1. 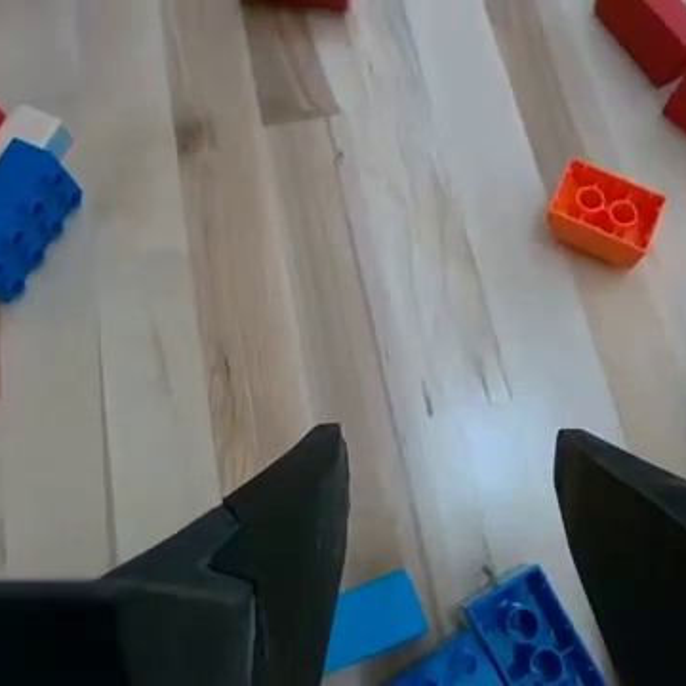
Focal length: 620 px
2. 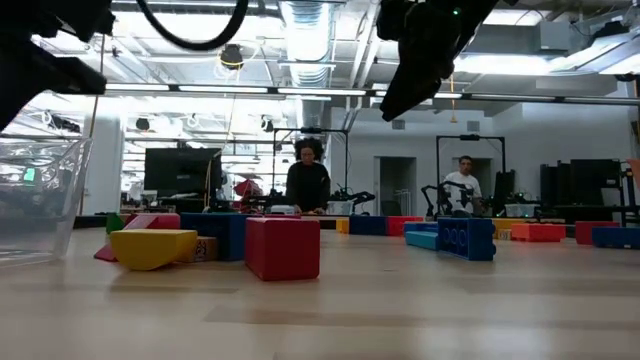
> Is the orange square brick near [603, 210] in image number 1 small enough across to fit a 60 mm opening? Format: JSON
{"result": true}
